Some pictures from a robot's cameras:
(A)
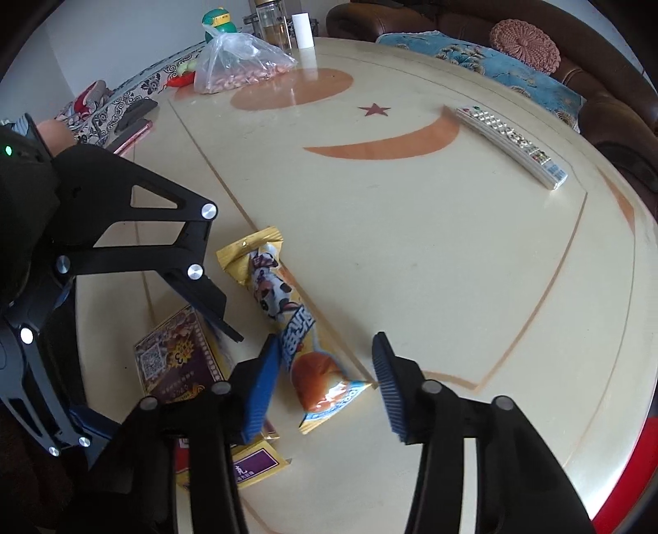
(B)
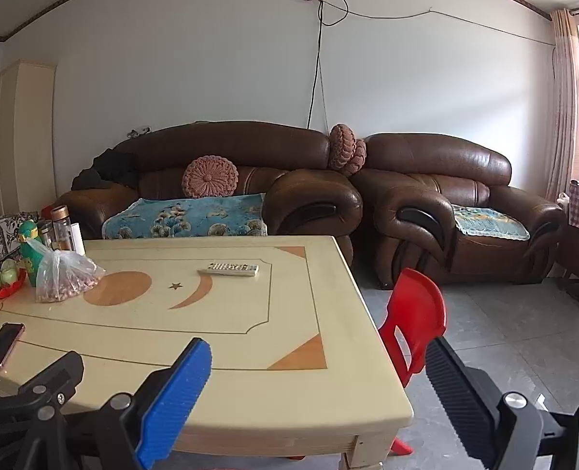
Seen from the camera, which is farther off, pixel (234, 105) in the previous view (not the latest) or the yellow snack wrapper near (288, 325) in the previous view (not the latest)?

pixel (234, 105) in the previous view (not the latest)

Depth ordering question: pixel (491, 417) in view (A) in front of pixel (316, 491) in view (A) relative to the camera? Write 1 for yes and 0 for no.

1

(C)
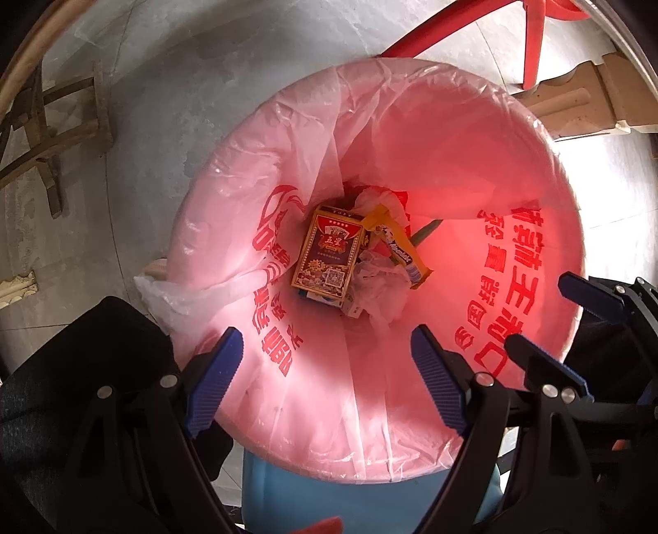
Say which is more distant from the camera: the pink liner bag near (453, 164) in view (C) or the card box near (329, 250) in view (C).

the card box

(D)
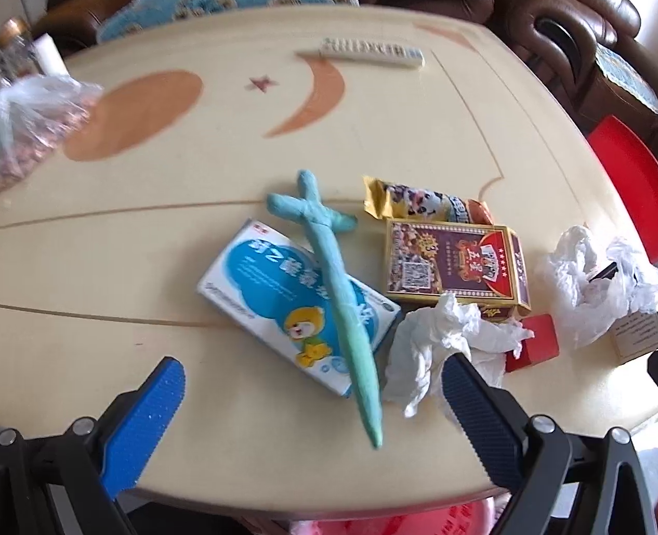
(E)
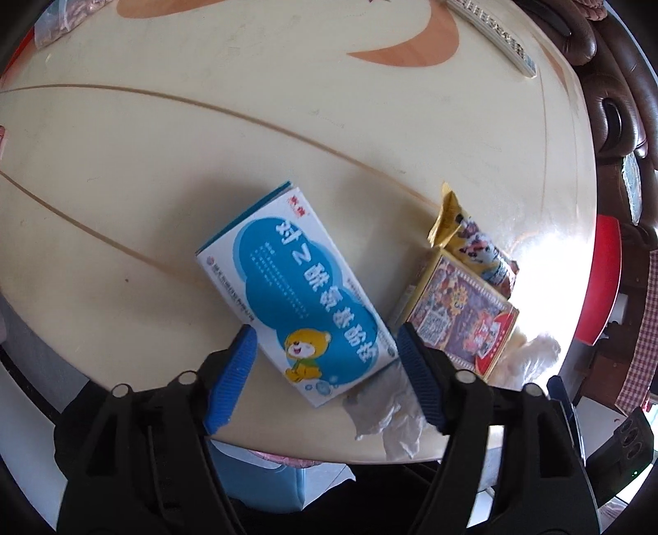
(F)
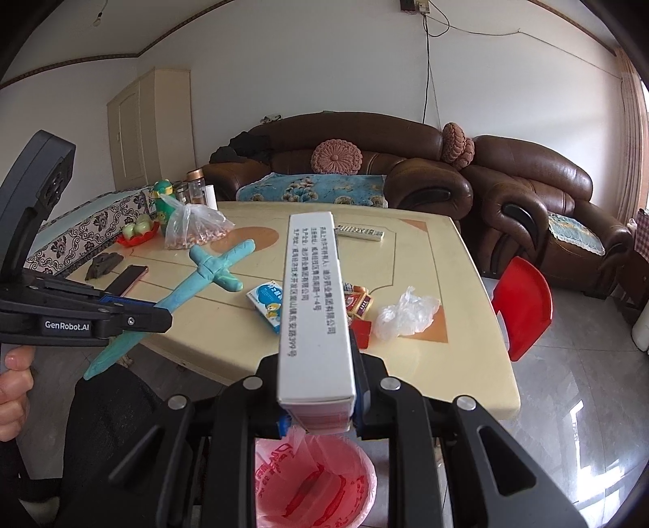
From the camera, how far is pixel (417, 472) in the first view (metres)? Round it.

around 0.09 meters

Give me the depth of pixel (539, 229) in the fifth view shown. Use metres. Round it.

around 0.19 meters

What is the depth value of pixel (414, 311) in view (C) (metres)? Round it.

around 0.30 meters

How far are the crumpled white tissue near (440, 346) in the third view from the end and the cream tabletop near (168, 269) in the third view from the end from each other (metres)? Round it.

around 0.19 meters

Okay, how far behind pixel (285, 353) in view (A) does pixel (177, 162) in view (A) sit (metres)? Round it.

around 0.14 meters

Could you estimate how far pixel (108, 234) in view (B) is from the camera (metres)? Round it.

around 1.46 meters

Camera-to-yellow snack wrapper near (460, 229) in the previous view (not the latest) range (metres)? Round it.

around 0.13 meters

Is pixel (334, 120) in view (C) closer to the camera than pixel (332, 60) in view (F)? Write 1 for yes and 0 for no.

1

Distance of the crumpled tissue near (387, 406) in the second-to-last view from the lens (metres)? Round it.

around 0.13 meters

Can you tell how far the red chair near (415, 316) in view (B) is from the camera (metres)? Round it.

around 0.68 meters

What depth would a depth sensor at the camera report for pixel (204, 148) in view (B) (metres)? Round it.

around 1.94 meters

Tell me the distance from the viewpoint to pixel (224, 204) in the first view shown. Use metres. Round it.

around 0.19 meters

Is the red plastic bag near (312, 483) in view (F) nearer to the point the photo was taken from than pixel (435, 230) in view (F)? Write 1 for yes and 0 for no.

1

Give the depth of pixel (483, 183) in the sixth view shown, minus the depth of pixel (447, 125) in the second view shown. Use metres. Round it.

-0.92 meters

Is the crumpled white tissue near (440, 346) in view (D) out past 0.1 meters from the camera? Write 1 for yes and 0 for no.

1

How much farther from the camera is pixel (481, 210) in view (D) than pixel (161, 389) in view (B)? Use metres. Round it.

0.13 meters

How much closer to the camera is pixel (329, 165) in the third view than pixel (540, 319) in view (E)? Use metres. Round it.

0.05 meters

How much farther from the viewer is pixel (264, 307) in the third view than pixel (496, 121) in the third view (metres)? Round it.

around 0.09 meters

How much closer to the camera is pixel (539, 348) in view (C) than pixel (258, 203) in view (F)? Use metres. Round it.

0.95 meters

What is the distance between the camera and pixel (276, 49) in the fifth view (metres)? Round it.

around 0.12 meters

